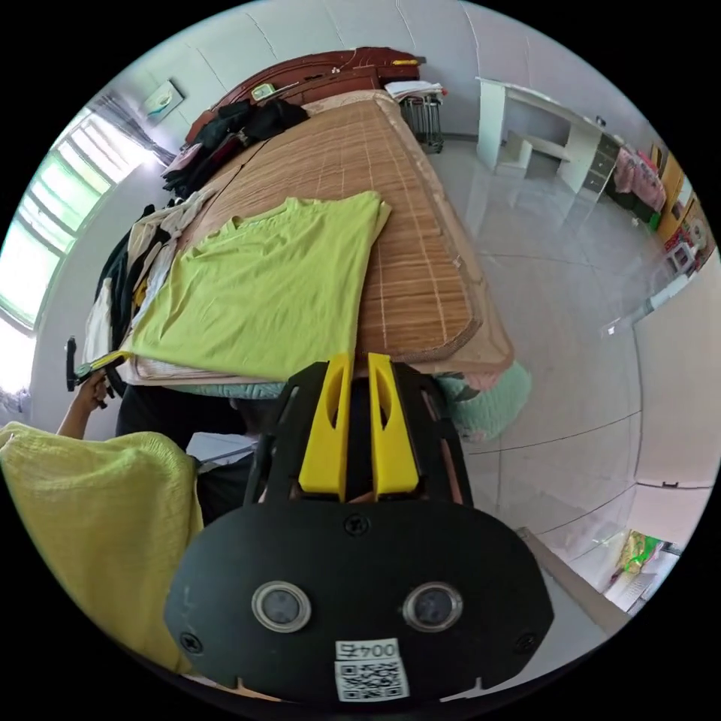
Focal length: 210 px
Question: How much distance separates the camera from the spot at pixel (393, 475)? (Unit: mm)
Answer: 62 millimeters

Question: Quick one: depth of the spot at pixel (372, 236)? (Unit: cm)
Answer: 27.8 centimeters

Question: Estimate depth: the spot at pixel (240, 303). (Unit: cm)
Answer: 30.2 centimeters

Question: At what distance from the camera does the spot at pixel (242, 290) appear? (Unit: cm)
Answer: 31.8 centimeters

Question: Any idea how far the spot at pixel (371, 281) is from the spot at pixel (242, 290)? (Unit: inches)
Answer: 9.0 inches

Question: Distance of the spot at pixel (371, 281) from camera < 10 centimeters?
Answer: no

